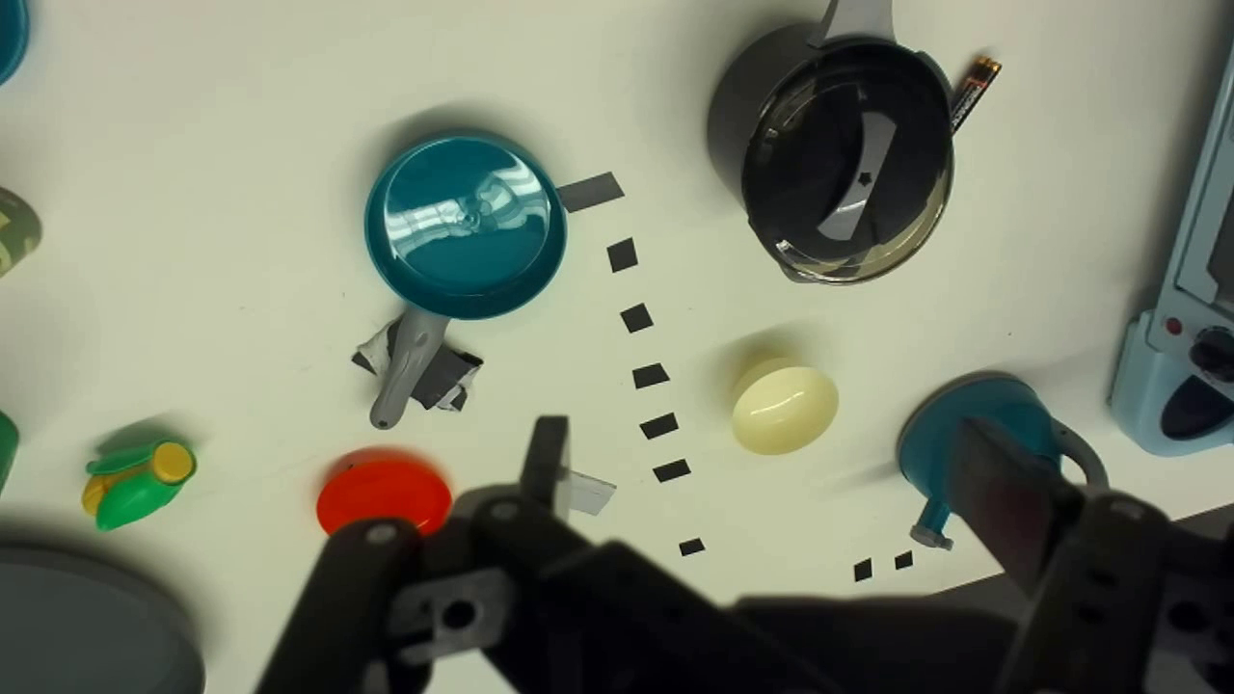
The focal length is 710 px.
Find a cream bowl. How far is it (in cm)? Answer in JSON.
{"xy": [786, 411], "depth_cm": 52.7}
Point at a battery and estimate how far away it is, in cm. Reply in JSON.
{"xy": [975, 92], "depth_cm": 42.9}
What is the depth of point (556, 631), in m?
0.096
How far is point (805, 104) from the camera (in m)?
0.337
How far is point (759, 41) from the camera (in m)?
0.391
